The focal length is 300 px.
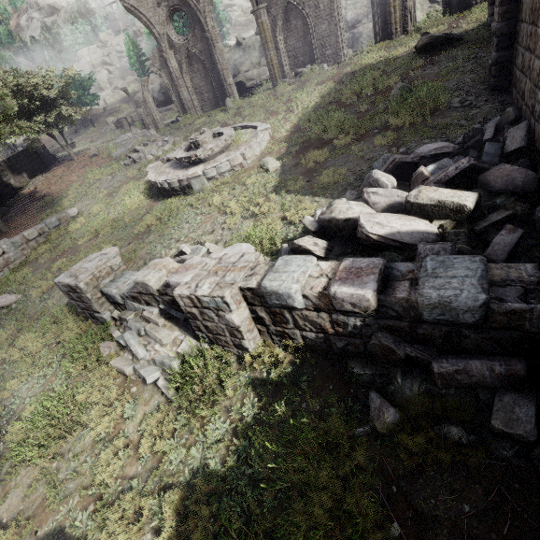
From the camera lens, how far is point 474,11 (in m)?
14.0

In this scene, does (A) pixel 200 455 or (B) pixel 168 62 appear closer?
(A) pixel 200 455

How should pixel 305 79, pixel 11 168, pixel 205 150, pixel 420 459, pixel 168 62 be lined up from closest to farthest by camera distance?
pixel 420 459 → pixel 205 150 → pixel 305 79 → pixel 168 62 → pixel 11 168

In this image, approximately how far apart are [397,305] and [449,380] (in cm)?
119

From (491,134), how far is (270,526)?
338 inches

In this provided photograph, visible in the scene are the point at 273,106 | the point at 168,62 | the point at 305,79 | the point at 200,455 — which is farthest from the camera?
the point at 168,62

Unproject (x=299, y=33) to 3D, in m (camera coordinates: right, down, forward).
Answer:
(1.92, -15.59, 19.58)

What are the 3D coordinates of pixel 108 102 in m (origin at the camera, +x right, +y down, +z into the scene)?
(-35.74, -37.15, 64.92)

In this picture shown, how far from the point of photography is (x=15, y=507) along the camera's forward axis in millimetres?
5214

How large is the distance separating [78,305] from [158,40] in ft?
76.4

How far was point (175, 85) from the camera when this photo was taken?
23.8 m

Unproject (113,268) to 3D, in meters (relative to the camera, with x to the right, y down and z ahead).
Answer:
(-4.22, -0.04, 7.95)

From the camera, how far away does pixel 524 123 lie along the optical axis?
622 centimetres

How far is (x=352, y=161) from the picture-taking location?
30.9 feet

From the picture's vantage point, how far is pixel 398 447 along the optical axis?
3827 mm

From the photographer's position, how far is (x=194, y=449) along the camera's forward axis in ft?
15.8

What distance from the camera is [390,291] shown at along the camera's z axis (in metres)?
3.90

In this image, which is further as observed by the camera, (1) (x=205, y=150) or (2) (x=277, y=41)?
(2) (x=277, y=41)

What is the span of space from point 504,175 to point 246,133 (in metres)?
11.8

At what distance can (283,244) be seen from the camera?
277 inches

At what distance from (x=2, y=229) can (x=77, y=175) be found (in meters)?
6.94

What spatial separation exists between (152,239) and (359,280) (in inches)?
347

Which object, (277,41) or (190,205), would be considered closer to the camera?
(190,205)
